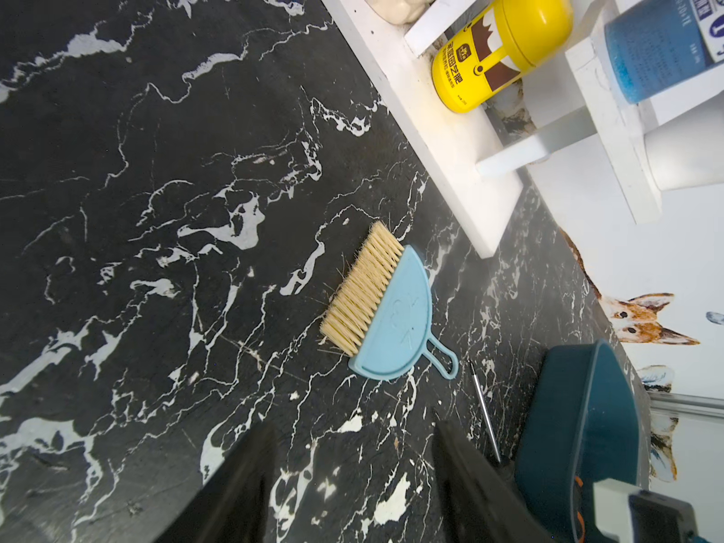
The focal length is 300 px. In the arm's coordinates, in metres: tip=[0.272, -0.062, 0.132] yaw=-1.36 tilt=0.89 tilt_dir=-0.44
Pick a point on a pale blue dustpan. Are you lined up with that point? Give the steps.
Pale blue dustpan: at (392, 349)
Where the gripper would land if it went straight down: (240, 384)
Offset right in the picture ≈ 0.125 m
Offset up in the picture ≈ 0.015 m
Picture right, in the arm's axes = (cos(yaw), sin(yaw)) = (cos(-1.36), sin(-1.36)) = (0.209, -0.978)
Picture up, in the arm's axes = (-sin(yaw), cos(yaw)) = (0.978, 0.209)
Move = offset right × picture right + offset up × picture up = 0.125 × (0.209, -0.978) + 0.015 × (0.978, 0.209) = (0.041, -0.119) m
New position = tip + move = (0.272, -0.062) + (0.041, -0.119) = (0.313, -0.181) m
Distance to move = √(0.041² + (-0.119)²) = 0.126 m
Lined up (within 0.02 m)? 0.126 ≥ 0.02, so no
